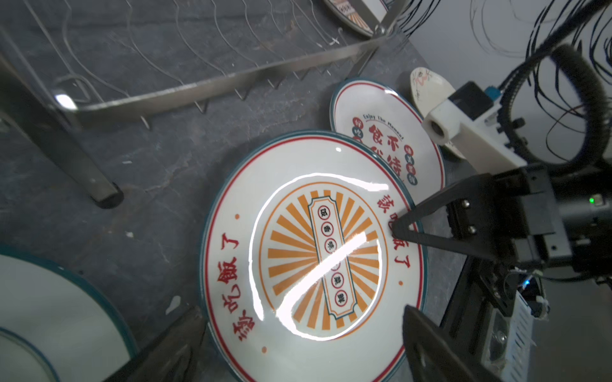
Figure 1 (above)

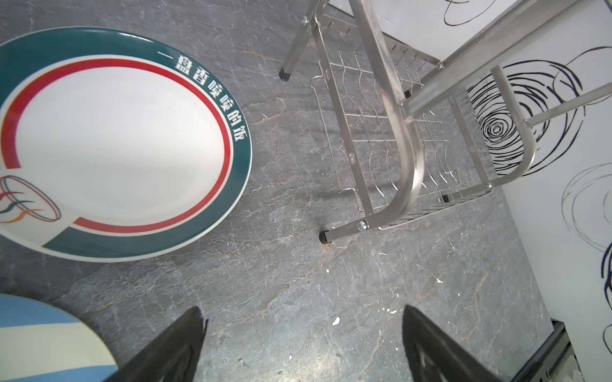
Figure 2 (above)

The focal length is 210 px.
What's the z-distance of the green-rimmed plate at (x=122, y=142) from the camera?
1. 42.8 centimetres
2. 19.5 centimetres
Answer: 2
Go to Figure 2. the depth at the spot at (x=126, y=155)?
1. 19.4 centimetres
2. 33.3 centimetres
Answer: 1
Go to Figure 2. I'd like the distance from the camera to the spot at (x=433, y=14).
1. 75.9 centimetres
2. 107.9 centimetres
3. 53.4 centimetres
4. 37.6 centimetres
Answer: 3
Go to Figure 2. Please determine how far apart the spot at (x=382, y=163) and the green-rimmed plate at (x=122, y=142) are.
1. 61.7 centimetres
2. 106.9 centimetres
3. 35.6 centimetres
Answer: 3
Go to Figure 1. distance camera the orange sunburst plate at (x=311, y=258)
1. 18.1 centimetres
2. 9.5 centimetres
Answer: 1
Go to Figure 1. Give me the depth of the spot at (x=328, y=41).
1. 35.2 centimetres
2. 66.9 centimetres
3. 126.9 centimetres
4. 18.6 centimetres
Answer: 1
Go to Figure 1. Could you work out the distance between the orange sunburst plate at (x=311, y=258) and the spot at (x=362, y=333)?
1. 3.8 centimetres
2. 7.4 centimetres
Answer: 2
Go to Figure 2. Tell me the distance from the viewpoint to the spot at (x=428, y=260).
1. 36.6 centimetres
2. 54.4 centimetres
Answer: 1
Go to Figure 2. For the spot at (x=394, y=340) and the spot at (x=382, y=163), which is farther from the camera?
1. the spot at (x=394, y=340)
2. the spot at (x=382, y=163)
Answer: 2
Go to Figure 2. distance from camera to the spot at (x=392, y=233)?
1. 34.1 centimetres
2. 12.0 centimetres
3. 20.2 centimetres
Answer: 1
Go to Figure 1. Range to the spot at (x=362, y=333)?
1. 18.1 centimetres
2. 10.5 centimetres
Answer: 1
